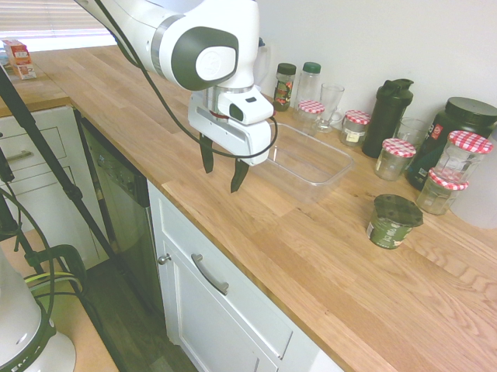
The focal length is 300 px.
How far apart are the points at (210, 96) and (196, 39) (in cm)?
13.0
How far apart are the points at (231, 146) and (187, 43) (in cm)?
21.1
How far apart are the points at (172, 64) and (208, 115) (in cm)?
18.4
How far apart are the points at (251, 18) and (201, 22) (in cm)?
8.6
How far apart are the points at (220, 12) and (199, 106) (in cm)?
20.4
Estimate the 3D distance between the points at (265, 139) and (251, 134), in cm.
3.4
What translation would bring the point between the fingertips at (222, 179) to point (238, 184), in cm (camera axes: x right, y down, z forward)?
3.5, 1.0, -4.1
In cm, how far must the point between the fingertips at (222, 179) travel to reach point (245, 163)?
9.5
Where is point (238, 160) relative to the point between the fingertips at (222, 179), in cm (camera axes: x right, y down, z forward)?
3.8, -3.4, -8.2
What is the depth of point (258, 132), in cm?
50.9
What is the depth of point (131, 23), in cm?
43.3
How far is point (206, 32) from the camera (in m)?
0.396
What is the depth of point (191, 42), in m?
0.388
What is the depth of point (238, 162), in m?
0.579
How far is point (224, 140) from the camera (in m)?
0.574
